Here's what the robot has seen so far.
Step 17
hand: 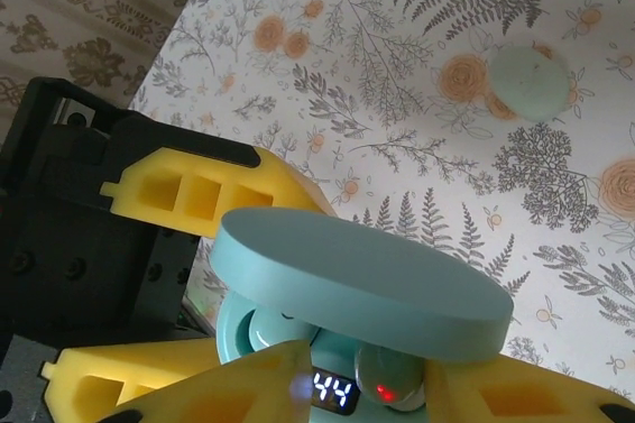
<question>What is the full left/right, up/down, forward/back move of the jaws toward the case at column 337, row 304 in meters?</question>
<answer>0.005 left, 0.027 up, 0.015 back</answer>
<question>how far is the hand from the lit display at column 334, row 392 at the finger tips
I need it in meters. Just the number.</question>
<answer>0.013</answer>
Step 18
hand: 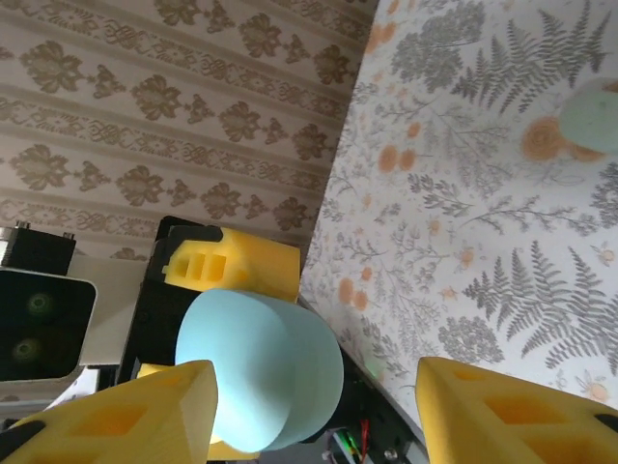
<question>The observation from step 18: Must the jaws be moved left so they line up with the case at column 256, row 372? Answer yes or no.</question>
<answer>Yes.</answer>
